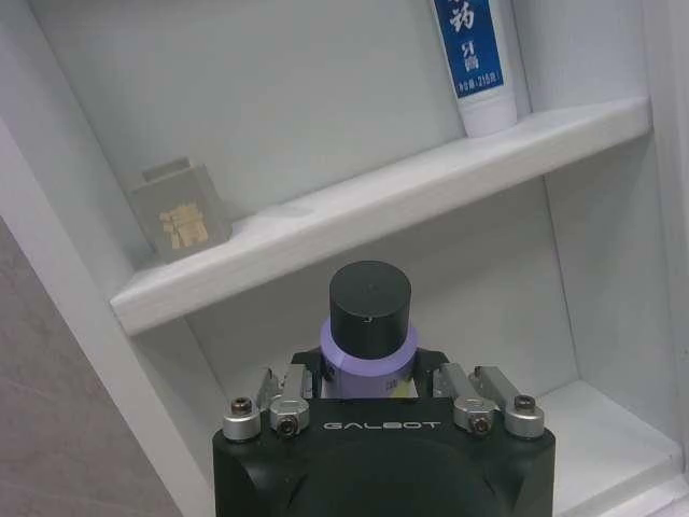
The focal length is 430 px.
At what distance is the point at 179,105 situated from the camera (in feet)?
0.777

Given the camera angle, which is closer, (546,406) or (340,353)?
(340,353)

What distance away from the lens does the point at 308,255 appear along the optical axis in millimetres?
185

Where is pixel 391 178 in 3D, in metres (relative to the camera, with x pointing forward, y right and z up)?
(0.224, 0.024, 0.045)

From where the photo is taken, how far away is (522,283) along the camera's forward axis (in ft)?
1.063

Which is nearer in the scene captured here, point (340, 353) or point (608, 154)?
point (340, 353)

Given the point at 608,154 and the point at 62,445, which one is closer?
the point at 608,154

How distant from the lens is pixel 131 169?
9.40 inches

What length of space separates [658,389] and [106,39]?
0.384 metres

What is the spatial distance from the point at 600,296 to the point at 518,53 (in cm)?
17.2

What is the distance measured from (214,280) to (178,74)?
12.9cm

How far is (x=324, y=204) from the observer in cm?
21.6

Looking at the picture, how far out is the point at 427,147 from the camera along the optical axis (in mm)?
276

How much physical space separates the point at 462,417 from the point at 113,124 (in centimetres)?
22.9

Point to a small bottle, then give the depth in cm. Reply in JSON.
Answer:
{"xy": [369, 307], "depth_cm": 17.2}

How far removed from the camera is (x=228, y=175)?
0.253 metres

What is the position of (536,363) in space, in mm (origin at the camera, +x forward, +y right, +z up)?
(344, 155, -81)

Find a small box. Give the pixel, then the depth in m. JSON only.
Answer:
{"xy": [182, 207], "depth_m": 0.202}

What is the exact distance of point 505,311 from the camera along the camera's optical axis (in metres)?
0.327
